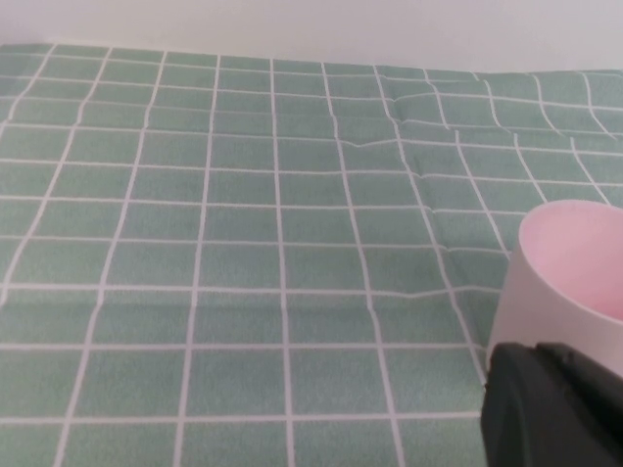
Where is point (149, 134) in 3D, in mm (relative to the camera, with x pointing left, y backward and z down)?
(130, -478, -79)

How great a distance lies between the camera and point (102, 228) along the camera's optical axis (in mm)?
379

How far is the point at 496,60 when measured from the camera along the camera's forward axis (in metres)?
0.637

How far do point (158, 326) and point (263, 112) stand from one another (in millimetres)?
266

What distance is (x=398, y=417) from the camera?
0.919 ft

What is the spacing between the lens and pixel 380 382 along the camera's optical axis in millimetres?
296

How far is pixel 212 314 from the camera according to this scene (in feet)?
1.067

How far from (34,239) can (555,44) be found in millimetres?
540

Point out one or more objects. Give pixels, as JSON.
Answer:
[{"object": "pink cup", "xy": [570, 274]}]

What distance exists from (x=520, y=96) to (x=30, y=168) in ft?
1.478

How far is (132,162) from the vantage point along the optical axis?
17.43 inches

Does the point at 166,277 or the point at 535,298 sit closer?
the point at 535,298

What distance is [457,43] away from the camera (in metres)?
0.622

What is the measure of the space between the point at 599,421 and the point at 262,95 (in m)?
0.499

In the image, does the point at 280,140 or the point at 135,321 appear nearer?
the point at 135,321

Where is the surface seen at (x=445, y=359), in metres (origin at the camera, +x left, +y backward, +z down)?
(-0.070, -0.311, 0.066)

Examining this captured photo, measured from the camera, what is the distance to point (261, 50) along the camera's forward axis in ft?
2.015

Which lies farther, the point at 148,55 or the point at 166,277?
the point at 148,55
